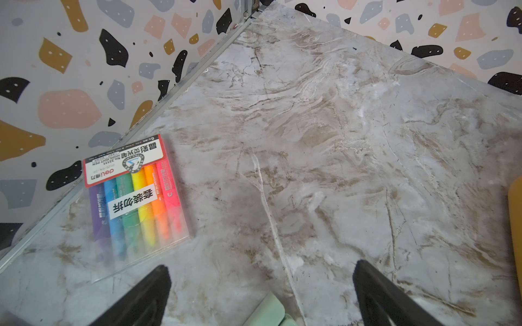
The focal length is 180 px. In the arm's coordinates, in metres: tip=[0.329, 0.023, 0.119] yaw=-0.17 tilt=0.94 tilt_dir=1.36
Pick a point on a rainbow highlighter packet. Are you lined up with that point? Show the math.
Rainbow highlighter packet: pixel (138, 223)
Where the gripper would land, going straight down: (251, 270)
Offset right in the picture ≈ -0.123 m
Offset up in the picture ≈ 0.043 m
Picture right, in the arm's axes = (cos(yaw), sin(yaw)) = (cos(-0.17), sin(-0.17)) = (0.986, -0.169)
Picture up, in the arm's axes = (-sin(yaw), cos(yaw)) = (0.169, 0.986)
Move = offset right × picture right + offset up × picture up = -0.123 × (0.986, -0.169) + 0.043 × (0.169, 0.986) = (-0.114, 0.063) m
Target = tip + move = (0.329, 0.023) + (-0.114, 0.063) = (0.215, 0.086) m
Distance to move = √((-0.114)² + 0.063²) = 0.130 m
Lined up (within 0.02 m)? 0.130 ≥ 0.02, so no
